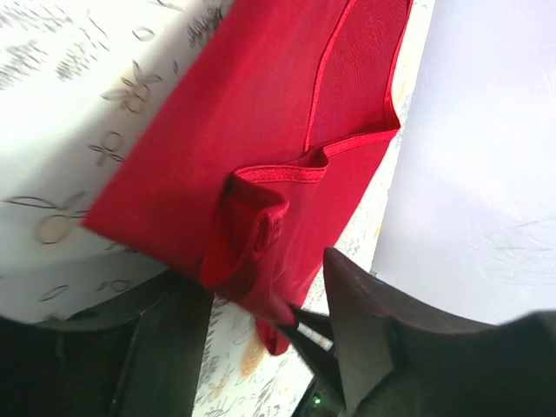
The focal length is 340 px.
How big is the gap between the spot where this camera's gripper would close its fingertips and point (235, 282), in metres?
0.038

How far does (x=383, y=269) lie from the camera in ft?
2.193

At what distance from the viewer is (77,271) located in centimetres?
9.7

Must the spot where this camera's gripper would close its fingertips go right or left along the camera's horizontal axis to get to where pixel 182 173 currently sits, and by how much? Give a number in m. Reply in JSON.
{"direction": "left", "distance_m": 0.023}

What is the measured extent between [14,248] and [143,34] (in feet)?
0.210

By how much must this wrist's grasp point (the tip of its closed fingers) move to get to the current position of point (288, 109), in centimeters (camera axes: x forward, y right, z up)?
(1.1, 1.0, 6.6)

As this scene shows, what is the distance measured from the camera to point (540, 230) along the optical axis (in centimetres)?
48.5

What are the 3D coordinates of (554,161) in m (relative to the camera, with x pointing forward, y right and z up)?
(0.439, 0.370, 0.066)

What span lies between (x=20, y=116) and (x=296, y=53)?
11.0cm

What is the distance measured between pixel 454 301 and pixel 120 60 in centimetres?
67.8

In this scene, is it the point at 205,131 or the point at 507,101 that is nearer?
the point at 205,131

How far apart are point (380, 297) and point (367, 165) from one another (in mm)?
203

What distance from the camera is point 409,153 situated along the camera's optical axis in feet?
1.750

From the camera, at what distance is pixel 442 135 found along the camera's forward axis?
497mm

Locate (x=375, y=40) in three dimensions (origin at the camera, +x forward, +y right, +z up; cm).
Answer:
(23.3, 7.2, 11.8)

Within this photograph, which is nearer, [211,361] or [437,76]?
[211,361]

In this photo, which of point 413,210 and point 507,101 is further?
point 413,210

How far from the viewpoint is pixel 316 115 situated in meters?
0.191

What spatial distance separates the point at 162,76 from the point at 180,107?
0.057 feet

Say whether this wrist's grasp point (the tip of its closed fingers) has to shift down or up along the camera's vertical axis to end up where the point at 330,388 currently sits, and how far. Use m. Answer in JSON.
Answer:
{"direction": "down", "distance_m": 0.064}

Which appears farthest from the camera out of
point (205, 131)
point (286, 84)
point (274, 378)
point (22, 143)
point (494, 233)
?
point (494, 233)

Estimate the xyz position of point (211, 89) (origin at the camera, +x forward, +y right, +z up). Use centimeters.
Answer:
(9.5, -1.7, 3.4)

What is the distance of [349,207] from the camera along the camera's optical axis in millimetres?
277

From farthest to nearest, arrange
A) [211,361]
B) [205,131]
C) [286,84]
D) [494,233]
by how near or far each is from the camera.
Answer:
[494,233] → [211,361] → [286,84] → [205,131]

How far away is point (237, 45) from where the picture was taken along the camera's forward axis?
0.100 metres

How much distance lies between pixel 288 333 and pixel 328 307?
0.172 ft

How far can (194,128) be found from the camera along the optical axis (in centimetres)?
9.3
